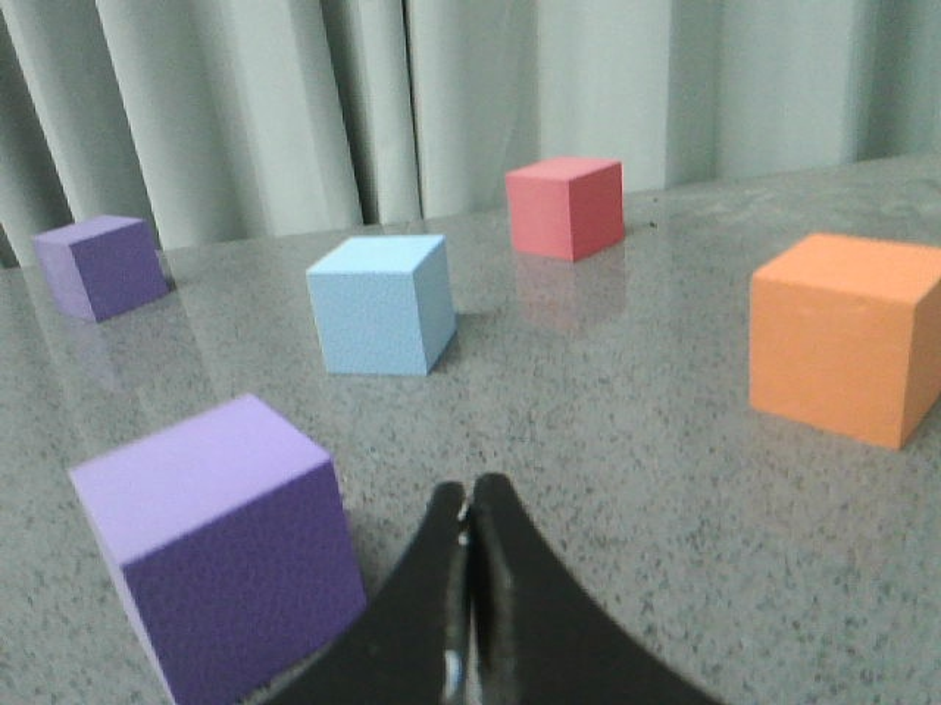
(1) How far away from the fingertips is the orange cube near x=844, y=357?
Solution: roughly 21.8 cm
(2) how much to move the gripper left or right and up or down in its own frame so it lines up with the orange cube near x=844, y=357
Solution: 14.1 cm to the right / 3.5 cm down
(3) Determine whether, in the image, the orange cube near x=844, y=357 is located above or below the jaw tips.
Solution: above
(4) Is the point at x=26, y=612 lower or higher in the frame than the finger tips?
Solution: lower
